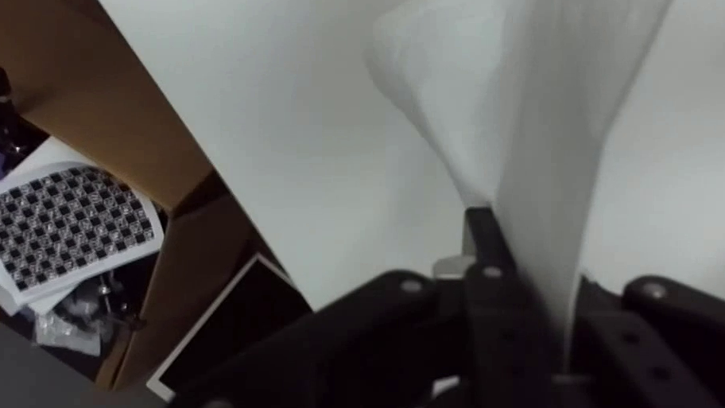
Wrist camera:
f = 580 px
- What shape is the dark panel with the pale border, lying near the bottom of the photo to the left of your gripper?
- Flat, with straight edges
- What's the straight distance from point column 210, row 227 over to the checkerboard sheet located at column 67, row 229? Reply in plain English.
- The distance from point column 210, row 227 to the checkerboard sheet located at column 67, row 229 is 24.5 cm.
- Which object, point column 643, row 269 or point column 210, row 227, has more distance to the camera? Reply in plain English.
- In terms of distance to the camera, between point column 643, row 269 and point column 210, row 227 the larger belongs to point column 210, row 227.
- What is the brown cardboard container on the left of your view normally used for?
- It is normally used for storing or shipping things.
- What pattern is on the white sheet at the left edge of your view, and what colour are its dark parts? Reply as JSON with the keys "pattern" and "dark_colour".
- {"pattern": "checkerboard", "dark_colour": "black"}
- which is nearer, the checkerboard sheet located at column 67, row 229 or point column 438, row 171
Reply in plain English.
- Looking at the checkerboard sheet located at column 67, row 229 and point column 438, row 171, the camera sits closer to point column 438, row 171.
